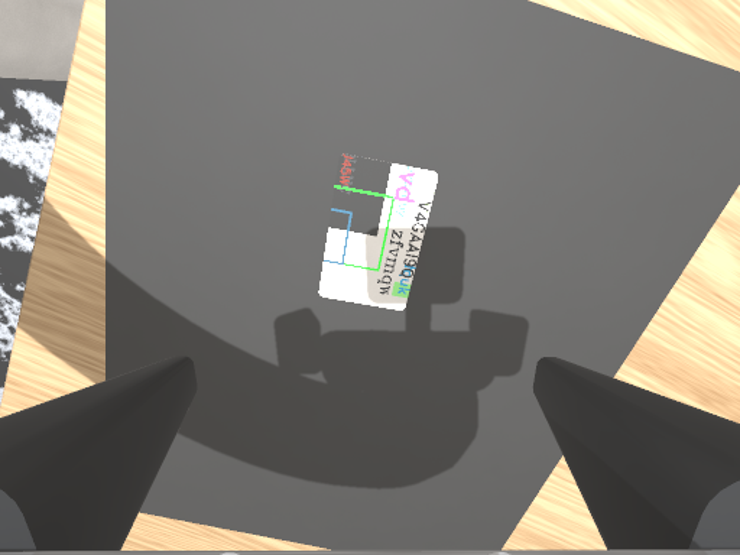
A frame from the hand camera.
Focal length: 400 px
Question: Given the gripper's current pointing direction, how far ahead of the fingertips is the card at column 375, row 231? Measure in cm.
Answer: Something like 13 centimeters.

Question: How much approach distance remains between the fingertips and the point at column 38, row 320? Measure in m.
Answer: 0.14 meters in the pointing direction.

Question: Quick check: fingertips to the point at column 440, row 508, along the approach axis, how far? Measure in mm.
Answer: The point at column 440, row 508: 146 millimeters.

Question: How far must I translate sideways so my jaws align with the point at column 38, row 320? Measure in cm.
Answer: Looks like 21 centimeters to the left.

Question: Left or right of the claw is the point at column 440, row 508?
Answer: Going by the photo, right.

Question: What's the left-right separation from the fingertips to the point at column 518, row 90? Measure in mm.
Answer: About 75 millimeters to the right, I think.

